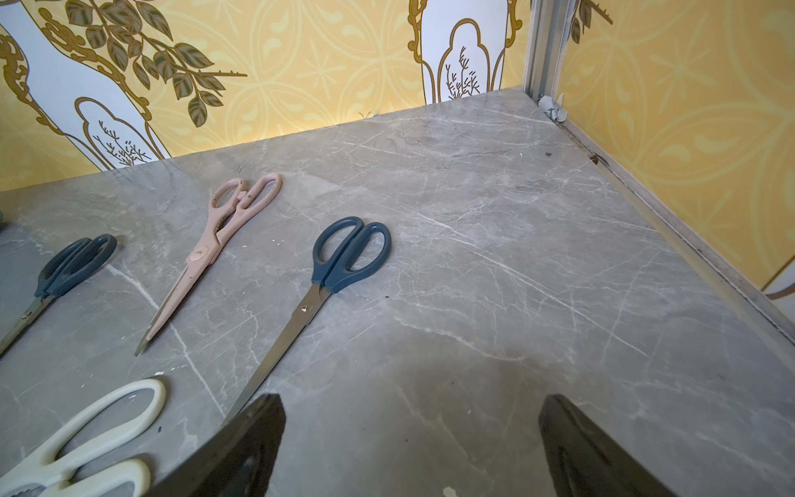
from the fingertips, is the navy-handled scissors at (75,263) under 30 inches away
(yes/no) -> Yes
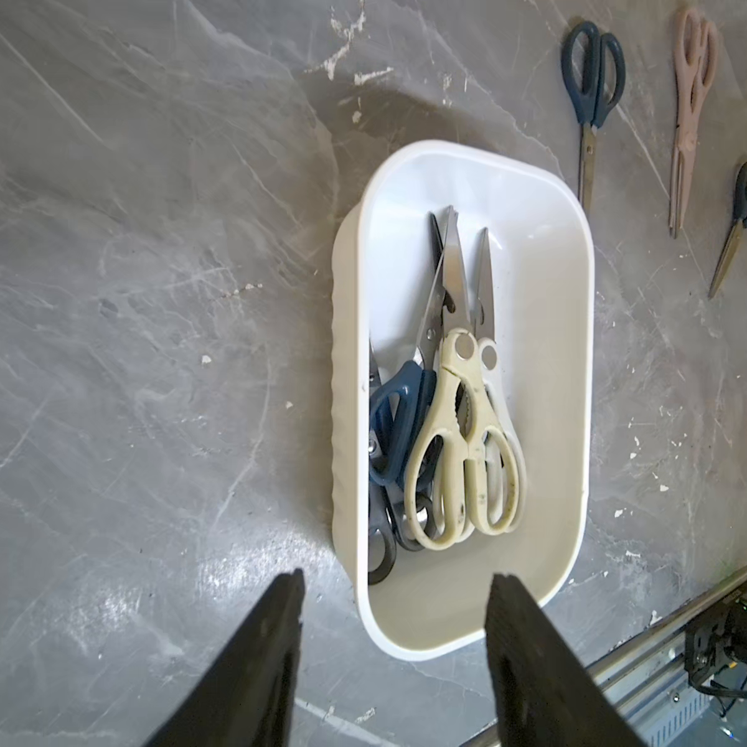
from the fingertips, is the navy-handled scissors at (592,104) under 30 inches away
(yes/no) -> Yes
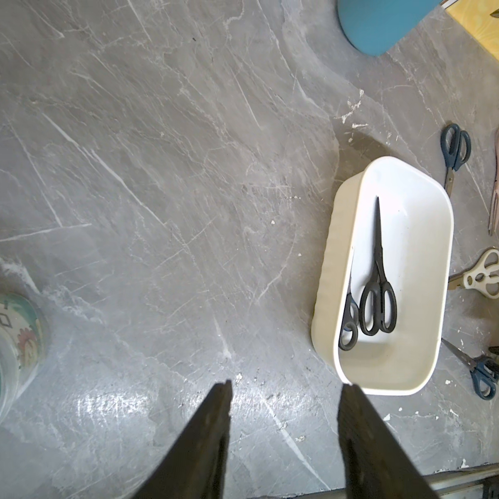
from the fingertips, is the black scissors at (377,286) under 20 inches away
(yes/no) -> Yes
